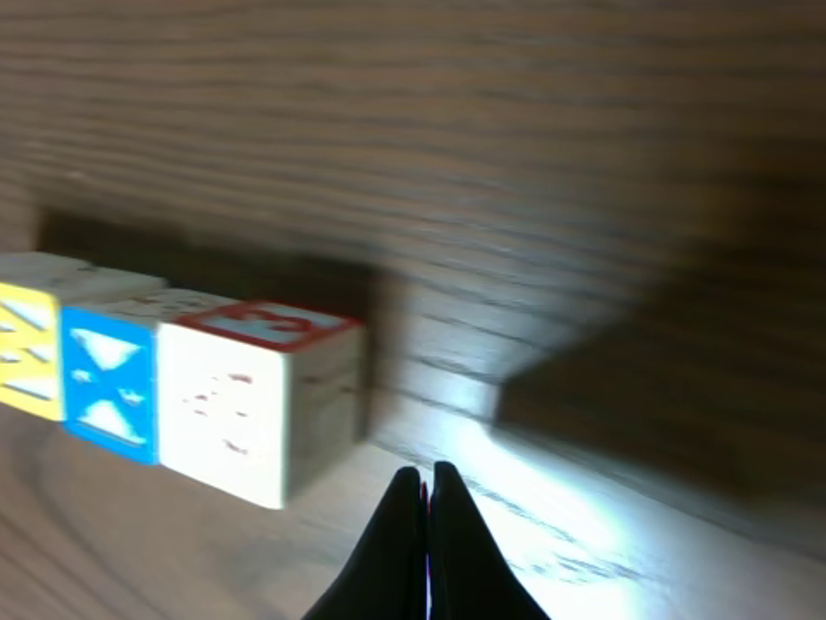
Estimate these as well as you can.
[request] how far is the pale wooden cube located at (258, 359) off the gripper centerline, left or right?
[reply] Probably 0.027 m left.
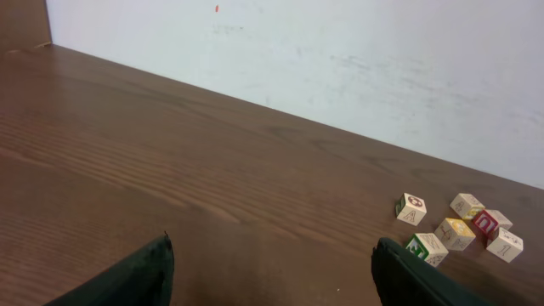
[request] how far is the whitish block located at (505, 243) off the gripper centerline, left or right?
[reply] Probably 0.316 m right.
